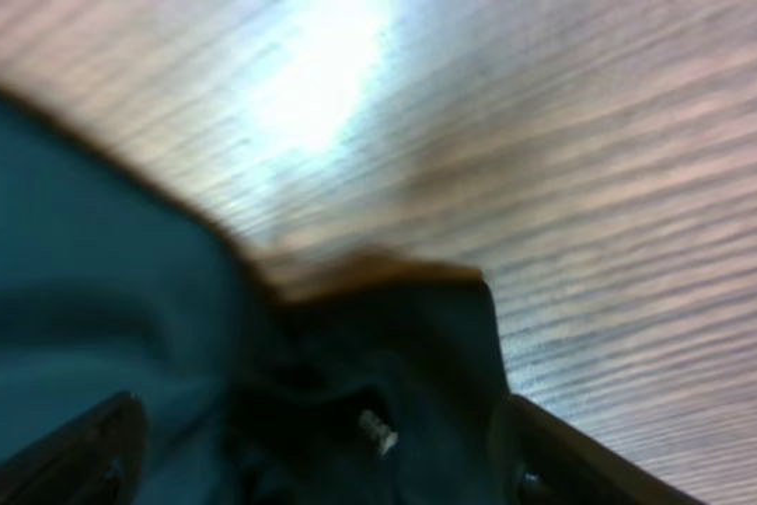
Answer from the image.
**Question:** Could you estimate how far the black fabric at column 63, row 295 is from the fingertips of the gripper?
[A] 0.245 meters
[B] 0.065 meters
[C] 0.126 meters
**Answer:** [C] 0.126 meters

